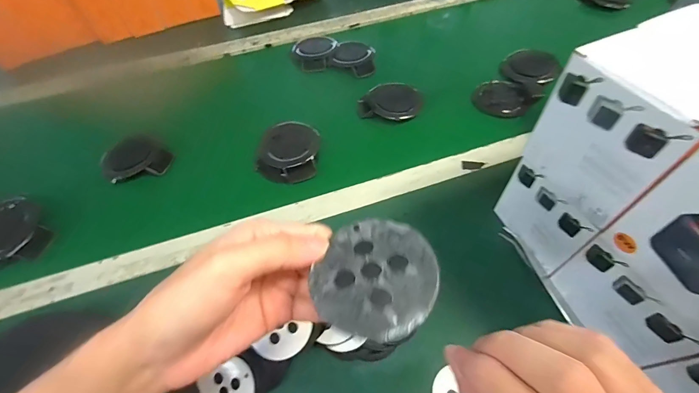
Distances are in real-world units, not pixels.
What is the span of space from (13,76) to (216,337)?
82.0 centimetres

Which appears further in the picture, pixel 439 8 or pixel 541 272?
pixel 439 8

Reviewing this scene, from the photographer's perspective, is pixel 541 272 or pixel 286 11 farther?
pixel 286 11

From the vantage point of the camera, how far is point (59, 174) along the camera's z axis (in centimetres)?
73.6

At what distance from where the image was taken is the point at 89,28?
65.5 centimetres

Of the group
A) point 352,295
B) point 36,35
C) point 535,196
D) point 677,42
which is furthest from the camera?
point 36,35

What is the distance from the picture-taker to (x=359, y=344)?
32.6cm

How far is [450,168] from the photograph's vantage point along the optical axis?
467mm

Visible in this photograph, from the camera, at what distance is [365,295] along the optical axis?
15.6cm

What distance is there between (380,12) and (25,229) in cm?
71.0

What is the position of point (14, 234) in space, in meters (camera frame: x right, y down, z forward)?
(-0.418, 0.048, 0.404)

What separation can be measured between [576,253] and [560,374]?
249 millimetres

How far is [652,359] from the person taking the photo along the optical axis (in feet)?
0.905

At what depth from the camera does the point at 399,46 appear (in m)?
0.788

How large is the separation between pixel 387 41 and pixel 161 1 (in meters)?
0.489

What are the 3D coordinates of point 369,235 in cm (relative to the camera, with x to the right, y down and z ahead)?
(1.1, 2.1, 17.7)

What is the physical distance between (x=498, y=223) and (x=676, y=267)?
18.2cm

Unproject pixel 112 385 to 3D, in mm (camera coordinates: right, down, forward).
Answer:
(-107, 86, 149)

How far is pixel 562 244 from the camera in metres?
0.330

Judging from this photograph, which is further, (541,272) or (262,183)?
(262,183)

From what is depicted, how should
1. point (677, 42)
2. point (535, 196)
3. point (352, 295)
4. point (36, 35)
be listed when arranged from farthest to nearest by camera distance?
point (36, 35) → point (535, 196) → point (677, 42) → point (352, 295)

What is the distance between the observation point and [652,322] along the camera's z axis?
266 millimetres

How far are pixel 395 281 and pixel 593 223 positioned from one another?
226 mm
